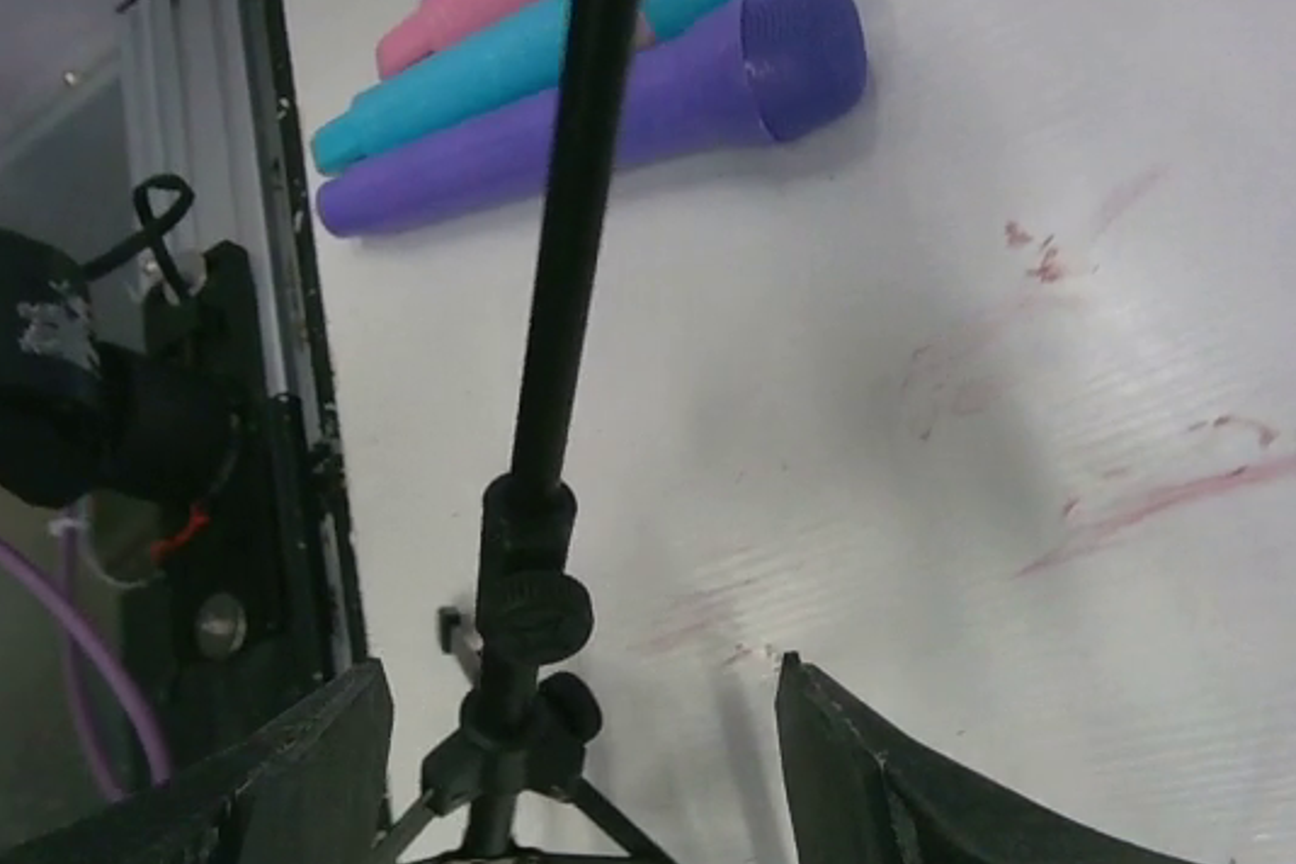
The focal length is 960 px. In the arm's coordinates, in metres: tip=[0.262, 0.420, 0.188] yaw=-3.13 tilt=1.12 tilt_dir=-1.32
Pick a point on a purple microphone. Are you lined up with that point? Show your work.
Purple microphone: at (770, 69)
Where the gripper would land if lowered vertically: (852, 714)
Offset right in the image: about -0.002 m
Offset up in the image: about 0.198 m
Image right, in the arm's axes = (cos(yaw), sin(yaw)) = (cos(-3.13), sin(-3.13)) = (-1.000, -0.012)
Image up, in the arm's axes = (-sin(yaw), cos(yaw)) = (0.012, -1.000)
Move = offset right * image right + offset up * image up = -0.002 * (-1.000, -0.012) + 0.198 * (0.012, -1.000) = (0.004, -0.198) m
Goal = tip + move = (0.262, 0.420) + (0.004, -0.198) = (0.266, 0.222) m
Length of the move = sqrt(0.004^2 + (-0.198)^2) = 0.198 m
Lined up (within 0.02 m)? 0.198 >= 0.02, so no
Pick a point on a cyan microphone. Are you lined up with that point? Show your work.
Cyan microphone: at (510, 59)
Where the gripper would land if lowered vertically: (852, 714)
Offset right in the image: about -0.104 m
Offset up in the image: about 0.246 m
Image right, in the arm's axes = (cos(yaw), sin(yaw)) = (cos(-3.13), sin(-3.13)) = (-1.000, -0.012)
Image up, in the arm's axes = (-sin(yaw), cos(yaw)) = (0.012, -1.000)
Move = offset right * image right + offset up * image up = -0.104 * (-1.000, -0.012) + 0.246 * (0.012, -1.000) = (0.107, -0.245) m
Goal = tip + move = (0.262, 0.420) + (0.107, -0.245) = (0.369, 0.175) m
Length of the move = sqrt(0.107^2 + (-0.245)^2) = 0.267 m
Lined up (within 0.02 m)? 0.267 >= 0.02, so no
